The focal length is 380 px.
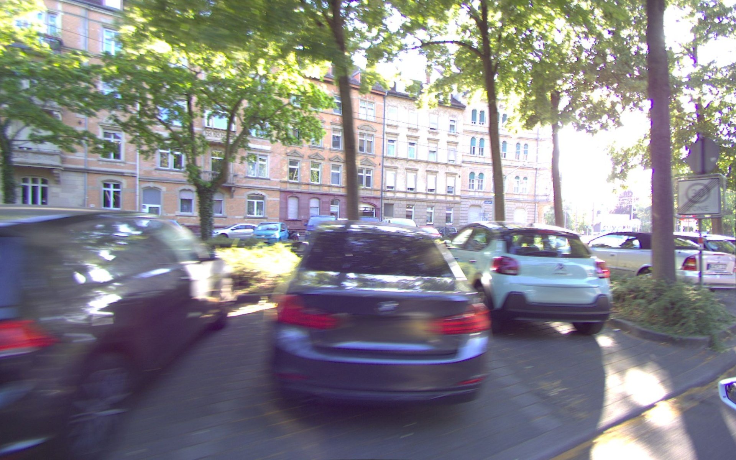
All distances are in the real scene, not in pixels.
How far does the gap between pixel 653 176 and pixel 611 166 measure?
1286cm

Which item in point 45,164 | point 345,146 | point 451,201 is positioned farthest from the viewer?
point 451,201

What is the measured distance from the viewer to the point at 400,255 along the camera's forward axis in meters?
3.17

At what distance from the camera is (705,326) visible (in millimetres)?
5195

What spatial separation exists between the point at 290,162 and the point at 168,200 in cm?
1125

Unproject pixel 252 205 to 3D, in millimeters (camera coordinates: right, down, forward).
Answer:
(-11186, -2487, 35505)

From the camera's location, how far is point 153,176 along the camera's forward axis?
3042 centimetres

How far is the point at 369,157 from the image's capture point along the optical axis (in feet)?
135

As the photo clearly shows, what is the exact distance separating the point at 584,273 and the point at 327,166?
3528 cm

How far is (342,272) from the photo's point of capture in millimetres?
2843

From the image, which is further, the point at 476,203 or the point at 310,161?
the point at 476,203

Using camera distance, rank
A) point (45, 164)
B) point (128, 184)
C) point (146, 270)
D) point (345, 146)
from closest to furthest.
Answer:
point (146, 270)
point (345, 146)
point (45, 164)
point (128, 184)

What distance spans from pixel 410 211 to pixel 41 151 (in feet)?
109

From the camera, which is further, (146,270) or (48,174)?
(48,174)

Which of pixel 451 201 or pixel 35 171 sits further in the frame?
pixel 451 201

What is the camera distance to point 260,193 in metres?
35.3

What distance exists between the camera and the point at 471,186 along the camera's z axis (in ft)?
157

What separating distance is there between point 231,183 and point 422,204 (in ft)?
71.6

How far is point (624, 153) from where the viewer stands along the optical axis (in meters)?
18.9

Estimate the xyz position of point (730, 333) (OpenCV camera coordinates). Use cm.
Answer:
(534, 143, 559)

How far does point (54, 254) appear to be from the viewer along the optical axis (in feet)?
6.75

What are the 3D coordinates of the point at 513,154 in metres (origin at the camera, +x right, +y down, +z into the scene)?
(21.21, -11.24, 56.23)

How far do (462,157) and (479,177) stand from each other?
3.62 meters
